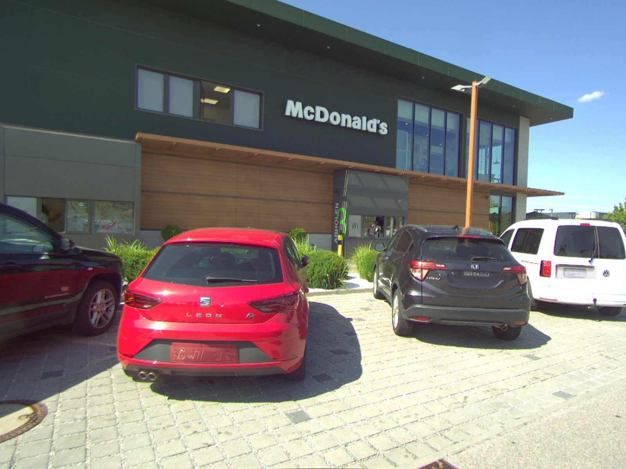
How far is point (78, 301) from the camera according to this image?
15.8 feet

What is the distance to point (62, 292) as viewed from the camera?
174 inches

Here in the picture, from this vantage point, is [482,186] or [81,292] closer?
[81,292]

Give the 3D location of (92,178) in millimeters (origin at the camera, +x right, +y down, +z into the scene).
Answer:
(-6752, -1646, 12070)

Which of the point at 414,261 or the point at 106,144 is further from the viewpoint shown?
the point at 106,144

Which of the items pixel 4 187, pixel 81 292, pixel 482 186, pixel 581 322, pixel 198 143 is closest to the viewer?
pixel 81 292

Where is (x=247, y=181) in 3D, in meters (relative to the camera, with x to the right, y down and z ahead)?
(-2.62, -2.05, 15.71)

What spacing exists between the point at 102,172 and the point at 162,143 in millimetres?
2359

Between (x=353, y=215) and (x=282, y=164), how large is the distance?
12.5ft

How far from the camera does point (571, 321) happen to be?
6625 mm

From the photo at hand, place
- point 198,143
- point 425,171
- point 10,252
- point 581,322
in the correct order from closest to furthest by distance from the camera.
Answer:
point 10,252
point 581,322
point 198,143
point 425,171

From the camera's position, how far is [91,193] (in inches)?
476

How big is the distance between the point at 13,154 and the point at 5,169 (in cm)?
47

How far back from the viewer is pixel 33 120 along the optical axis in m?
12.3

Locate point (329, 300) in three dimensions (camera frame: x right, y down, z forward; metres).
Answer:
(0.33, 1.25, 7.61)

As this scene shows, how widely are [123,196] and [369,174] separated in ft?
32.5

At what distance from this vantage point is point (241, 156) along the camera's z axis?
50.9 ft

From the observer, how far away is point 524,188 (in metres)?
24.2

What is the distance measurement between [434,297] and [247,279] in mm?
2685

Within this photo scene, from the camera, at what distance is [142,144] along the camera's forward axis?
1374 centimetres

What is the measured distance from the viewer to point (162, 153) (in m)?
14.1

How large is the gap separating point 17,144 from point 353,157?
41.0ft

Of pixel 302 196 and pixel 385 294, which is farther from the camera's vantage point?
pixel 302 196
